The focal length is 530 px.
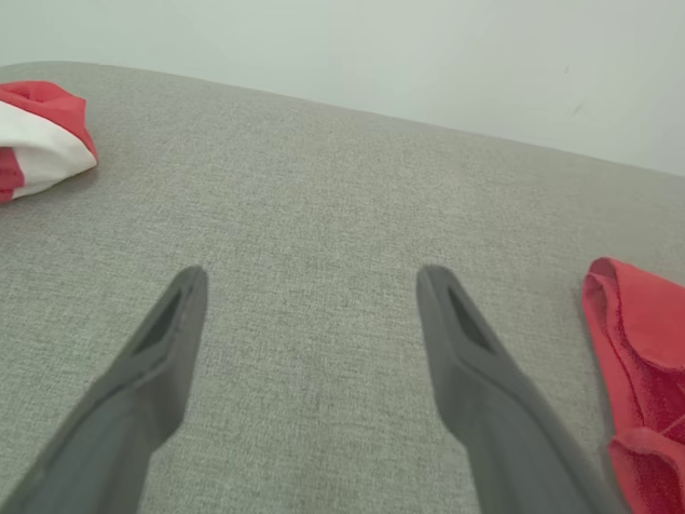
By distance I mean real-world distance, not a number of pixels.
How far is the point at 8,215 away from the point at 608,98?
2.030 ft

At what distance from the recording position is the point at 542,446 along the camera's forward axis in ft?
0.227

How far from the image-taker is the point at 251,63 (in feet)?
1.996

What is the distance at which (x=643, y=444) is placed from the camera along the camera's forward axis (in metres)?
0.198

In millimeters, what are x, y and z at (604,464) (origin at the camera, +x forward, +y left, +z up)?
(201, -100, -79)

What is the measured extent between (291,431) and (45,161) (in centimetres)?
17.4

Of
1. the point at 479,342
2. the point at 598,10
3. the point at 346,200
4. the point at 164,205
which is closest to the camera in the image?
the point at 479,342

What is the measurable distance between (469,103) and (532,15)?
10.9 centimetres

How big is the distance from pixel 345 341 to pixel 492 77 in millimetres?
486

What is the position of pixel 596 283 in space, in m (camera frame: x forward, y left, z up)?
(0.272, -0.128, -0.013)

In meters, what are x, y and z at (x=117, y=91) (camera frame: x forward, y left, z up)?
(0.393, 0.176, 0.130)

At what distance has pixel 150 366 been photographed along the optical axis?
3.07 inches

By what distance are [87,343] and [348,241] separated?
0.135 m

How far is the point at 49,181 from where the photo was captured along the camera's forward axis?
0.818ft

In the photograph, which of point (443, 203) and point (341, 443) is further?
point (443, 203)

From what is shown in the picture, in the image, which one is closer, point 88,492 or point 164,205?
point 88,492

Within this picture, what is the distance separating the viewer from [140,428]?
74 mm

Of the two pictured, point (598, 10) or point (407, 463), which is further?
point (598, 10)

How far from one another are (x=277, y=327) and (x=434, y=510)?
92 mm

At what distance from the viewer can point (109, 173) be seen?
28.8 centimetres

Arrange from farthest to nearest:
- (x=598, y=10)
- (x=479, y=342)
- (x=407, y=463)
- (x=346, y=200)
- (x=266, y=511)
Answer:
(x=598, y=10) > (x=346, y=200) > (x=407, y=463) > (x=266, y=511) > (x=479, y=342)

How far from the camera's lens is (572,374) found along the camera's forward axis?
0.228m

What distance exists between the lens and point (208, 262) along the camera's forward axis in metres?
0.241
